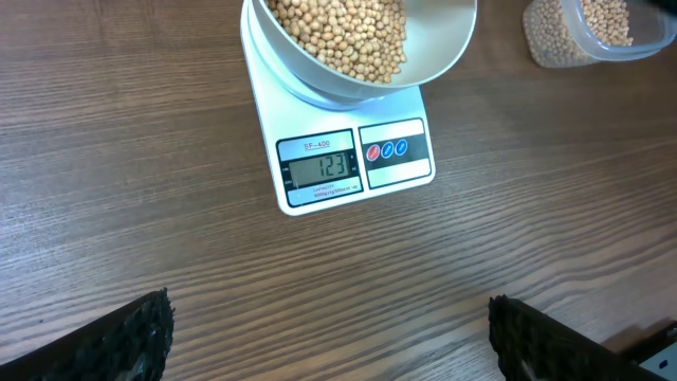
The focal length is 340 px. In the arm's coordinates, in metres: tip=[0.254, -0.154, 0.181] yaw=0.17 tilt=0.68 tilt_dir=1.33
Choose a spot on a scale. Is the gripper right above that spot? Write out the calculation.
Scale: pixel (345, 164)
Spot straight below the gripper: (265, 267)
Gap right in the picture ≈ 0.063 m
Gap up in the picture ≈ 0.087 m
Picture right, in the arm's axes = (cos(yaw), sin(yaw)) = (cos(0.17), sin(0.17)) = (0.986, 0.169)
Picture up, in the arm's axes = (-sin(yaw), cos(yaw)) = (-0.169, 0.986)
Move = gap right × picture right + gap up × picture up = 0.063 × (0.986, 0.169) + 0.087 × (-0.169, 0.986) = (0.047, 0.096) m
Target = tip + move = (0.254, -0.154) + (0.047, 0.096) = (0.301, -0.058) m
Distance to move = √(0.047² + 0.096²) = 0.107 m
Lined up (within 0.02 m)? 0.107 ≥ 0.02, so no
